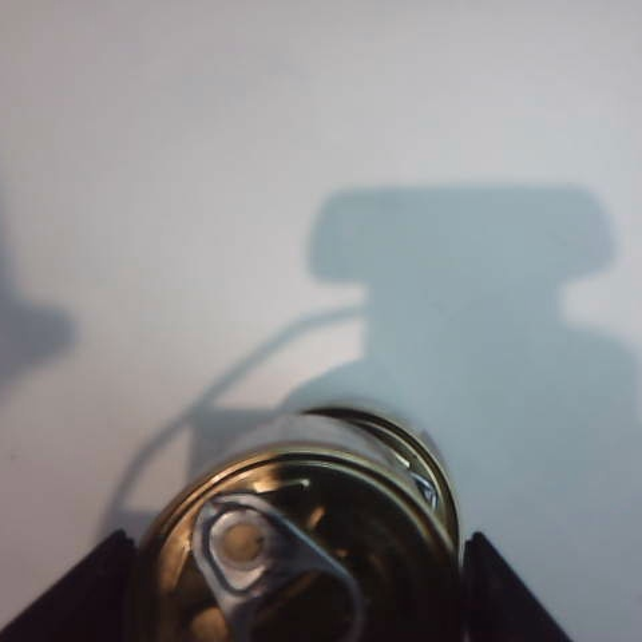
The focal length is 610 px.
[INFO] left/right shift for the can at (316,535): 0.2 cm to the right
